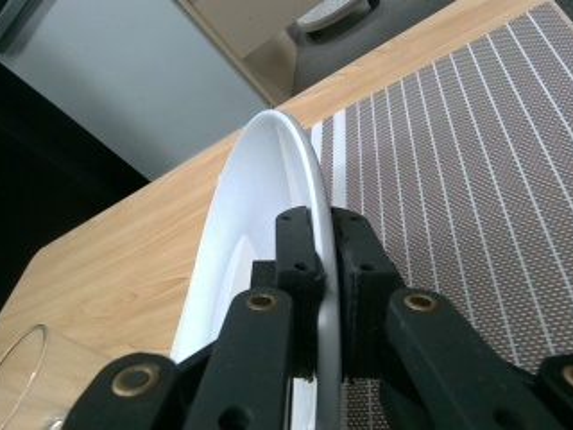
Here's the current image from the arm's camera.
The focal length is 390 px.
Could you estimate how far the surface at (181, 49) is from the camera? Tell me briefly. 146.9 centimeters, roughly.
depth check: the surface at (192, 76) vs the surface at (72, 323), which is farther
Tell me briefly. Probably the surface at (192, 76).
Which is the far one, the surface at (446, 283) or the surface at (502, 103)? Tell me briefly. The surface at (502, 103) is more distant.
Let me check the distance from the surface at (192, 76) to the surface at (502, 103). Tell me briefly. Close to 150.0 centimeters.
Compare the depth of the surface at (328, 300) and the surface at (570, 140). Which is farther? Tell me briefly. The surface at (570, 140), by depth.
